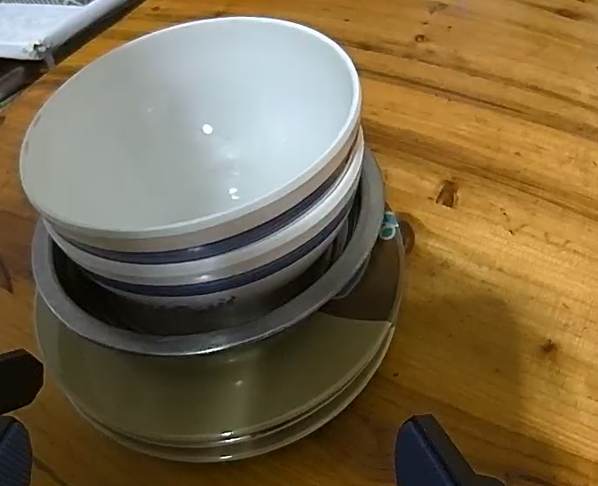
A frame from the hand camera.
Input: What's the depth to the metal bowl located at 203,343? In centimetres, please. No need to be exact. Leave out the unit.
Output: 15
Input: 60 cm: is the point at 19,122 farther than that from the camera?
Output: no
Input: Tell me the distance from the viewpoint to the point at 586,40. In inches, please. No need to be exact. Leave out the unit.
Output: 15
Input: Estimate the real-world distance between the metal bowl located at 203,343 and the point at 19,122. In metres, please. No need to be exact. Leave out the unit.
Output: 0.30
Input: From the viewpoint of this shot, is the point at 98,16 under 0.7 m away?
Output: yes
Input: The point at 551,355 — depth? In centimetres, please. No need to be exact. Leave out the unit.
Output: 20
